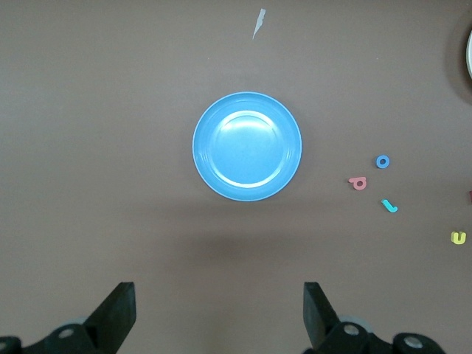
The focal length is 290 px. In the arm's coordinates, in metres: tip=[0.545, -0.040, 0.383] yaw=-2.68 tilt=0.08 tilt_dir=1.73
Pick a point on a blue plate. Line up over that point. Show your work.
Blue plate: at (247, 146)
Going straight down, the gripper lands at: (237, 179)
Offset right in the image ≈ 0.020 m
Offset up in the image ≈ 0.062 m
Image right, in the arm's axes = (cos(yaw), sin(yaw)) = (cos(-2.68), sin(-2.68)) = (-0.895, -0.445)
Image up, in the arm's axes = (-sin(yaw), cos(yaw)) = (0.445, -0.895)
Move = offset right × image right + offset up × image up = 0.020 × (-0.895, -0.445) + 0.062 × (0.445, -0.895) = (0.010, -0.064) m
New position = tip + move = (0.545, -0.040) + (0.010, -0.064) = (0.555, -0.104) m
Length of the move = √(0.010² + (-0.064)²) = 0.065 m
Already lined up (within 0.02 m)? 0.065 ≥ 0.02, so no
